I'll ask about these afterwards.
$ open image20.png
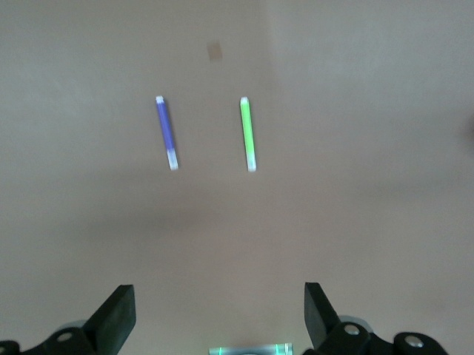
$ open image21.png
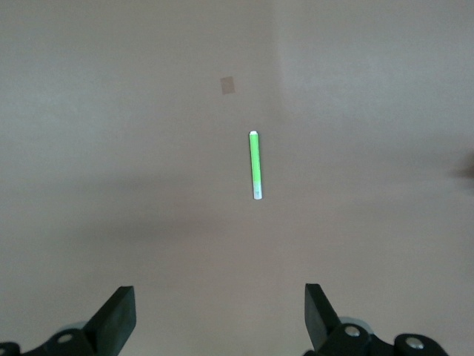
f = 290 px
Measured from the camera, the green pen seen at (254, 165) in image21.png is 56.0 cm away.
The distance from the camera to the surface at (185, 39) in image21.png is 52.1 cm.
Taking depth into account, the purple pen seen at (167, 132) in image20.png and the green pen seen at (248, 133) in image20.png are 15.2 cm apart.
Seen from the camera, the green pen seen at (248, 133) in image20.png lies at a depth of 53.5 cm.
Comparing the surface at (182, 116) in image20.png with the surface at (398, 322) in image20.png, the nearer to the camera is the surface at (182, 116) in image20.png.
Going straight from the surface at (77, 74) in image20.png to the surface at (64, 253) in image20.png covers 37.0 cm.
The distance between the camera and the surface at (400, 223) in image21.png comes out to 58.3 cm.
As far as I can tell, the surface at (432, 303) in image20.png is 62.1 cm from the camera.
